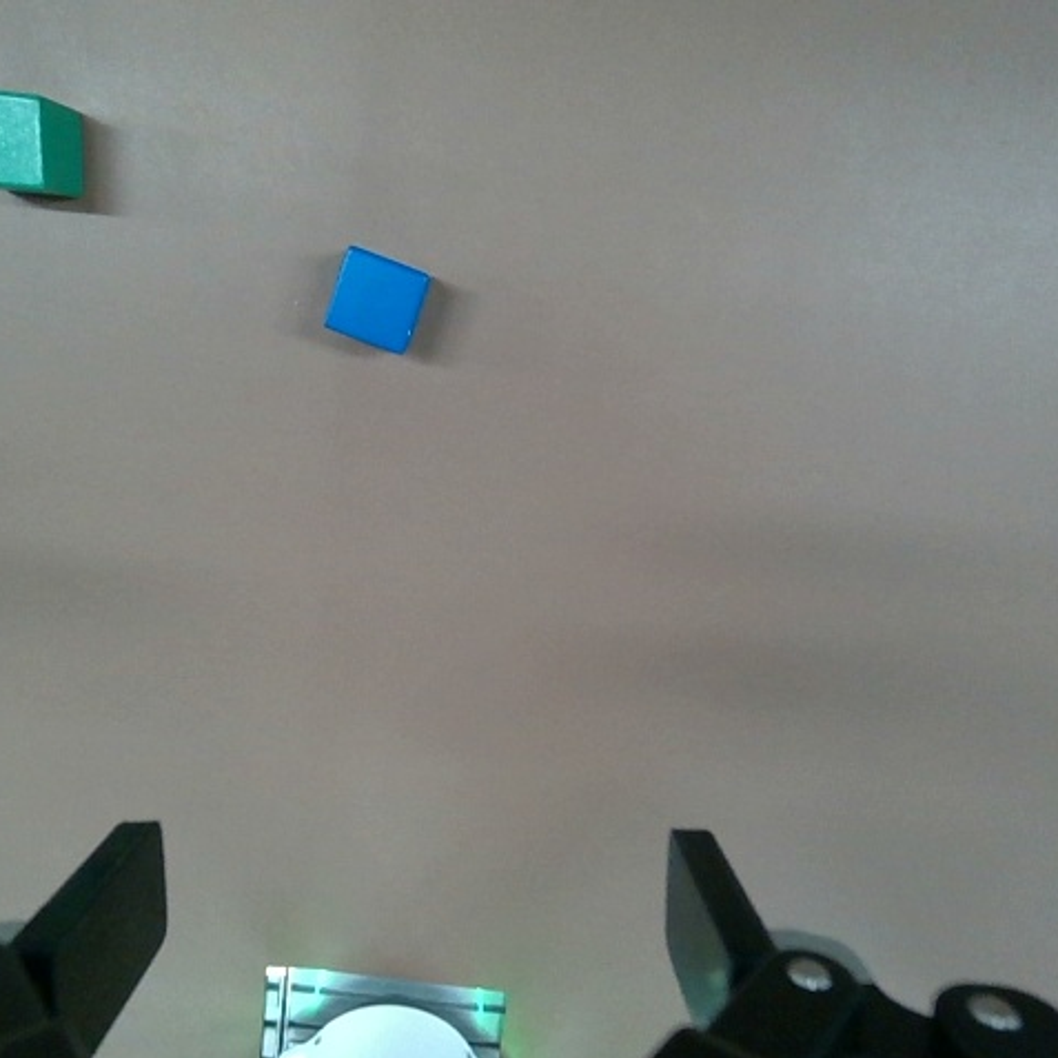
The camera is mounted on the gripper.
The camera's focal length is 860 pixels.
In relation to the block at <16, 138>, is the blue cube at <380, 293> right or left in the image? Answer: right
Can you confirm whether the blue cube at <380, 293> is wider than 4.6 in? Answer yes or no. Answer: no
